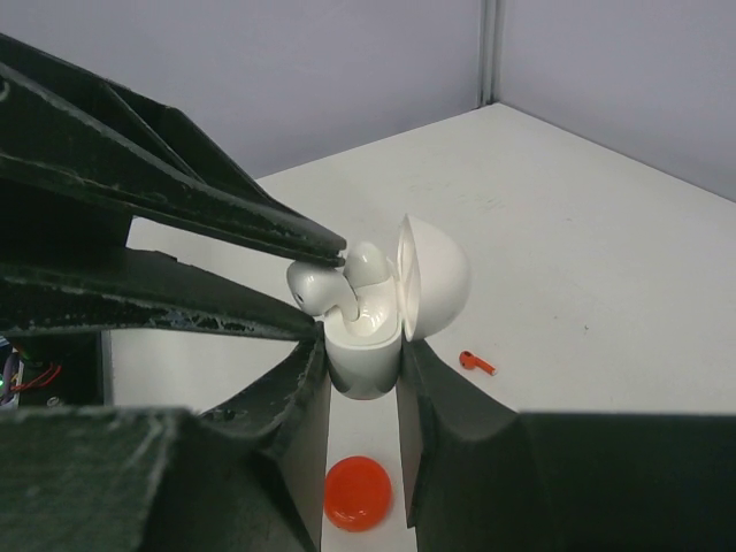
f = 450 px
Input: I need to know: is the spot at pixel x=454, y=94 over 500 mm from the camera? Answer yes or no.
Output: Yes
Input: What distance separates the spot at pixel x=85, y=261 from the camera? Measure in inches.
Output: 4.1 in
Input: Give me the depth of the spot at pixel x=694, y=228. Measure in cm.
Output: 49.8 cm
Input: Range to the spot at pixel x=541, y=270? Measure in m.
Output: 0.473 m
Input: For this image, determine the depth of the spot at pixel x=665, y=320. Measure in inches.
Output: 15.9 in
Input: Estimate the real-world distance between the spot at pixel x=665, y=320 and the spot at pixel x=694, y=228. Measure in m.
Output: 0.163 m
